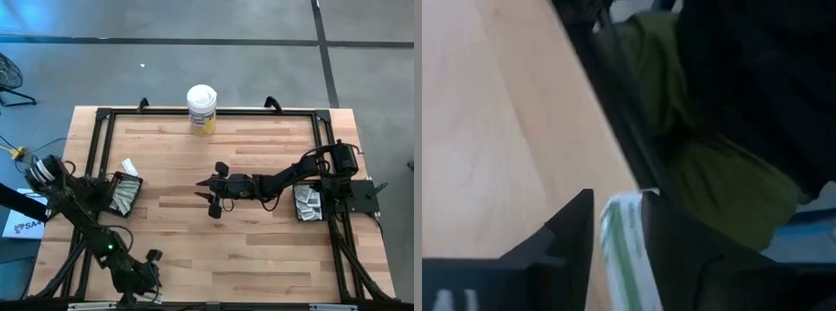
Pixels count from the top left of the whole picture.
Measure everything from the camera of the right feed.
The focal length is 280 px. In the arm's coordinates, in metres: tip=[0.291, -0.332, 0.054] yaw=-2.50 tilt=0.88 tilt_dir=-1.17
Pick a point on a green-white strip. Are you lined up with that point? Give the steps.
Green-white strip: pixel (623, 251)
Spot straight below the gripper: (586, 239)
Gap right in the image: about 0.022 m
Gap up in the image: about -0.006 m
Image right, in the arm's axes = (cos(yaw), sin(yaw)) = (cos(-2.50), sin(-2.50)) = (-0.801, -0.598)
Image up, in the arm's axes = (-sin(yaw), cos(yaw)) = (0.598, -0.801)
Move = gap right * image right + gap up * image up = 0.022 * (-0.801, -0.598) + (-0.006) * (0.598, -0.801) = (-0.021, -0.008) m
Target = tip + move = (0.291, -0.332) + (-0.021, -0.008) = (0.270, -0.340) m
Length of the move = sqrt((-0.021)^2 + (-0.008)^2) = 0.022 m
Lined up (within 0.02 m)? 0.022 >= 0.02, so no
